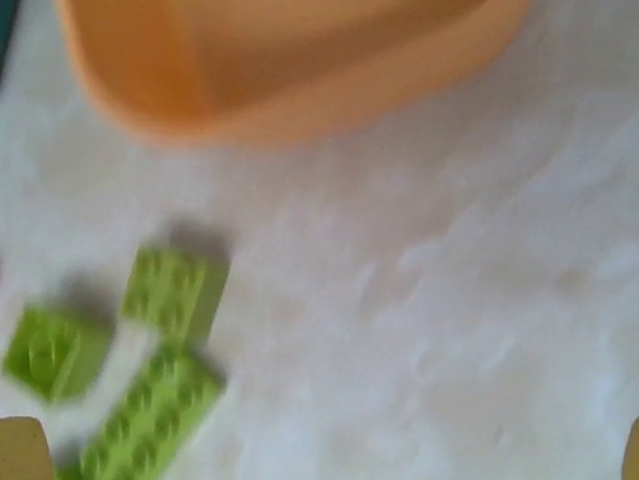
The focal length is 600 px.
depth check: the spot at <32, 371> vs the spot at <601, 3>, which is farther spot at <32, 371>
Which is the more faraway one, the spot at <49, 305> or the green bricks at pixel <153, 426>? spot at <49, 305>
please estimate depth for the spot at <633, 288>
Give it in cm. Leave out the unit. 19.6
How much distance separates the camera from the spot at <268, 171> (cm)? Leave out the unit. 24.1
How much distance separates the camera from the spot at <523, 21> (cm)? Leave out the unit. 21.3
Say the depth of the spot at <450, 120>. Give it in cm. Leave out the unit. 22.0
